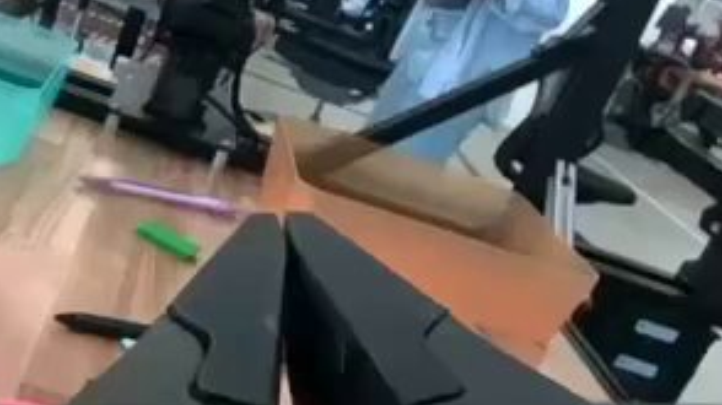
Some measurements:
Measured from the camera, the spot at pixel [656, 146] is 1.122 m away.
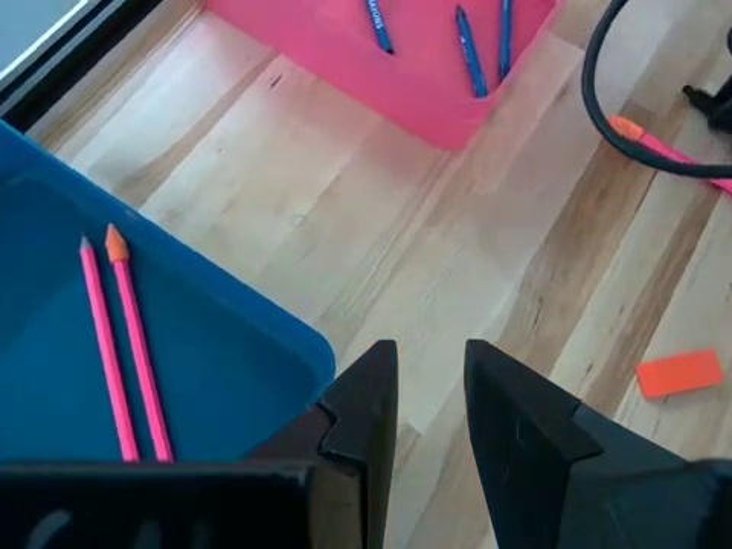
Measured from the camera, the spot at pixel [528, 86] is 0.349 m away.
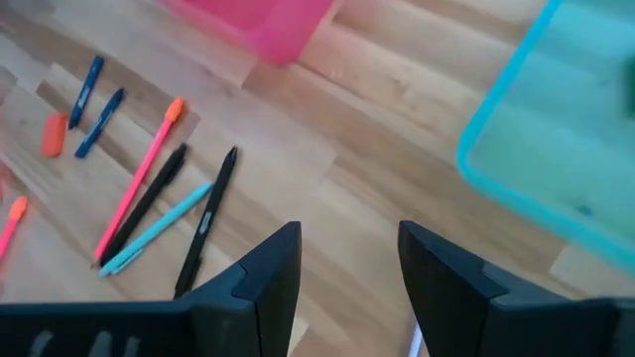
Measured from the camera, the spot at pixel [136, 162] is 0.326 m away.
